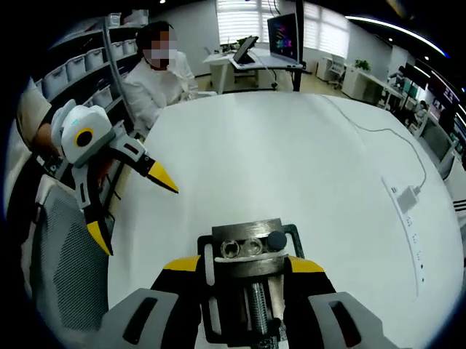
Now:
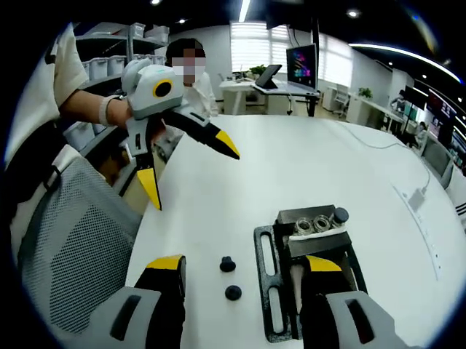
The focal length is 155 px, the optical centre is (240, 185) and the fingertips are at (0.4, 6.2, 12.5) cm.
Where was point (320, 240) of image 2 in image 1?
[248, 264]
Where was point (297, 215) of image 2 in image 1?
[230, 233]
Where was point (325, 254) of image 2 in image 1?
[254, 278]
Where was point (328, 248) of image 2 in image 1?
[258, 273]
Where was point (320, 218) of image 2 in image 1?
[254, 240]
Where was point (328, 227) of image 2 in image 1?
[261, 250]
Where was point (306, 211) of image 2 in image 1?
[244, 227]
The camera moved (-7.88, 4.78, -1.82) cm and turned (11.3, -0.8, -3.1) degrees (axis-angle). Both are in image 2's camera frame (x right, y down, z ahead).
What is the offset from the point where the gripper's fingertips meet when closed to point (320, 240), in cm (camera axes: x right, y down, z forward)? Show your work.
In image 1: (248, 264)
Lens distortion: too large to triangulate
Depth by eye ≈ 14.0 cm
Right of the camera ≈ 8.5 cm
Down from the camera ≈ 5.8 cm
From the fingertips = (right, down, depth) − fingertips = (8.5, 5.8, 14.0) − (0.4, 6.2, 12.5) = (8.1, -0.4, 1.5) cm
Between the fingers? no
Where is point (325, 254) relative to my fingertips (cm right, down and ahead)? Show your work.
In image 1: (254, 278)
Lens distortion: too large to triangulate
Depth by eye ≈ 13.2 cm
Right of the camera ≈ 8.9 cm
Down from the camera ≈ 7.2 cm
From the fingertips = (right, down, depth) − fingertips = (8.9, 7.2, 13.2) − (0.4, 6.2, 12.5) = (8.5, 1.0, 0.7) cm
Between the fingers? no
